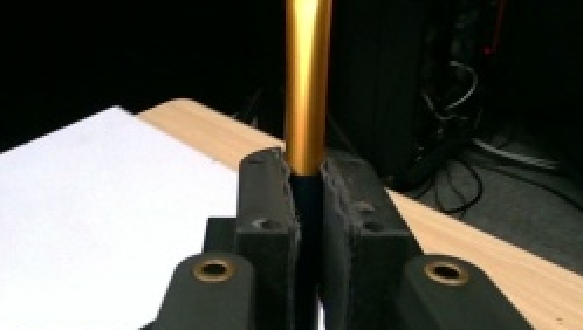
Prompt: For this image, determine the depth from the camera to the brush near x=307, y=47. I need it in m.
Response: 0.09

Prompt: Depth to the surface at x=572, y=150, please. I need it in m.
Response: 1.49

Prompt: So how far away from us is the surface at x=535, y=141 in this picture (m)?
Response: 1.74

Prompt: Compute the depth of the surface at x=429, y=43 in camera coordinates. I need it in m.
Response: 1.42

